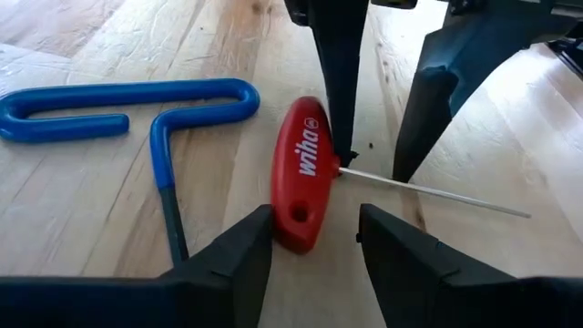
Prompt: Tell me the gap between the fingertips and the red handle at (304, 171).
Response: Roughly 1.9 centimetres.

